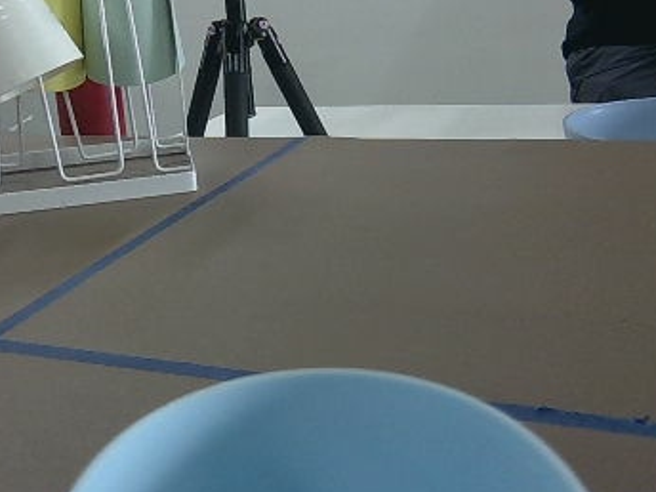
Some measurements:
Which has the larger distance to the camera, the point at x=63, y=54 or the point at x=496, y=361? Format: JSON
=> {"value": "point at x=63, y=54"}
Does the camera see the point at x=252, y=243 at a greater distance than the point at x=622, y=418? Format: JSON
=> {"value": true}
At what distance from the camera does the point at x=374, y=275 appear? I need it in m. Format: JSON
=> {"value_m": 0.432}
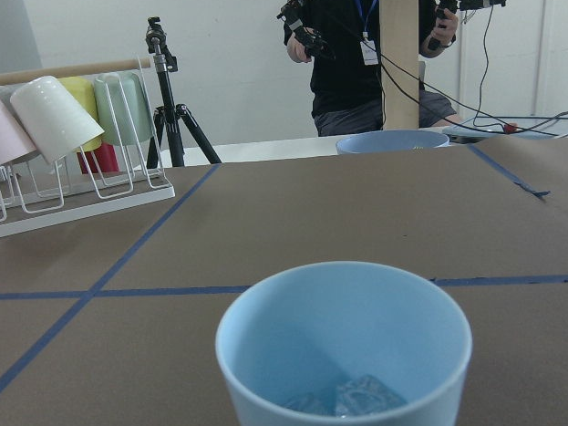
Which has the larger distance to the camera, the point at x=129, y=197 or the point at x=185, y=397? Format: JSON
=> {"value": "point at x=129, y=197"}
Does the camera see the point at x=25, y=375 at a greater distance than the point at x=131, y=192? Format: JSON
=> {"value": false}
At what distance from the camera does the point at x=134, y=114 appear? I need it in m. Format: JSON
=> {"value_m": 0.554}
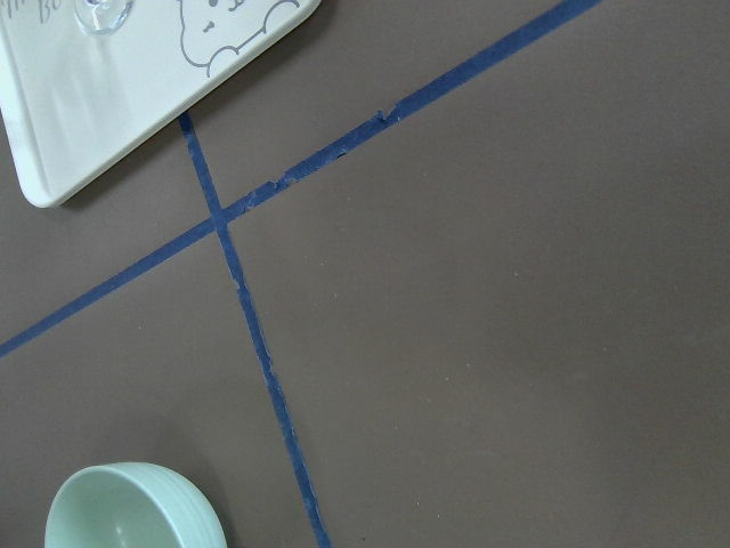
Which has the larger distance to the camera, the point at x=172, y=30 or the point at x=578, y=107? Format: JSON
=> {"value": "point at x=172, y=30"}
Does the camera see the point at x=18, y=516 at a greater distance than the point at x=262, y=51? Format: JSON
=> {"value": true}
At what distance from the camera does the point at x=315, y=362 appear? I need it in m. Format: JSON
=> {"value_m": 0.314}
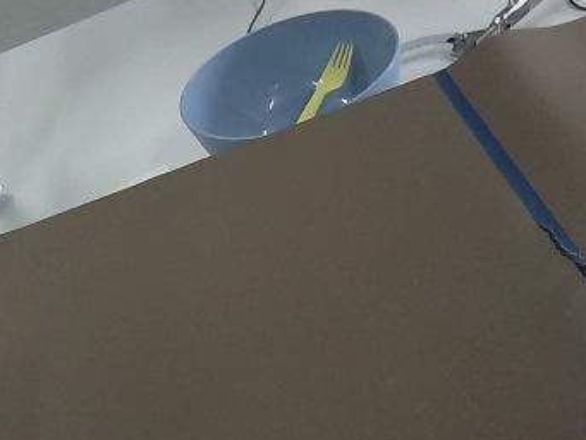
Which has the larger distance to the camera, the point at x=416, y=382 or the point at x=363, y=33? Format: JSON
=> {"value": "point at x=363, y=33"}
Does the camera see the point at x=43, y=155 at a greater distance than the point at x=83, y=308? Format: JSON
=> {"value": true}
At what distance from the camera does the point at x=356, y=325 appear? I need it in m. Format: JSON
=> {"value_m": 0.442}
